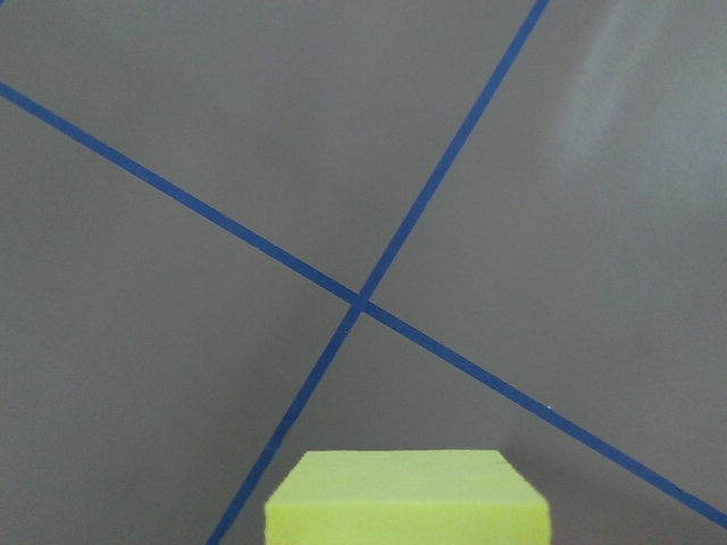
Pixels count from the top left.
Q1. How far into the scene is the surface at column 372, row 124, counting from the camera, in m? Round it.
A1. around 0.44 meters

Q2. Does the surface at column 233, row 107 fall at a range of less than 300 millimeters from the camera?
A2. no

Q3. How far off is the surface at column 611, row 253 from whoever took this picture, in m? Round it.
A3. around 0.44 meters

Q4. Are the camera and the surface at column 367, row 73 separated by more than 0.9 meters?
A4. no

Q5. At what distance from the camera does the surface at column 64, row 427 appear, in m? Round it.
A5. around 0.42 meters

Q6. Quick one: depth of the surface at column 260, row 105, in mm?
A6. around 444 millimeters

